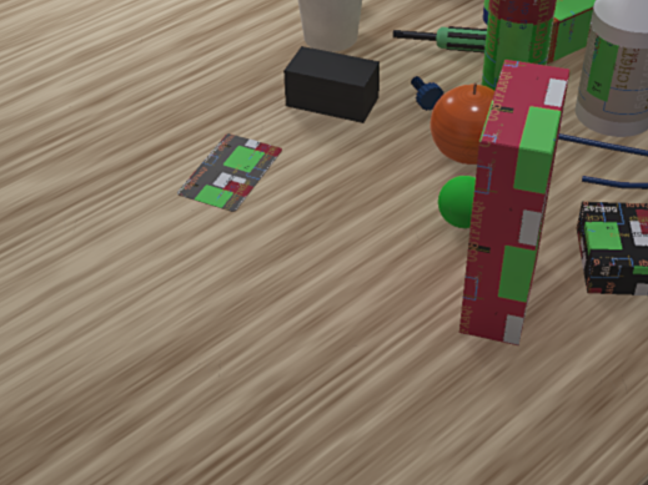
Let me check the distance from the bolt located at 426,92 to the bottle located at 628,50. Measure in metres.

Approx. 0.169 m

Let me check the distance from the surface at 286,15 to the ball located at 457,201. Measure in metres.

Approx. 0.346 m

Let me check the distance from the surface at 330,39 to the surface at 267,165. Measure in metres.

Approx. 0.174 m

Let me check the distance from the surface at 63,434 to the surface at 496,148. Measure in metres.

Approx. 0.323 m

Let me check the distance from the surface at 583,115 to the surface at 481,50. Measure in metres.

Approx. 0.129 m

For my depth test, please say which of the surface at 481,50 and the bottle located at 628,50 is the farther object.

The surface at 481,50

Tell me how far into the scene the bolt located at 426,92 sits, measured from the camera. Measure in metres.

Approx. 0.857 m

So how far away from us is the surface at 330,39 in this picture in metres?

Approx. 0.930 m

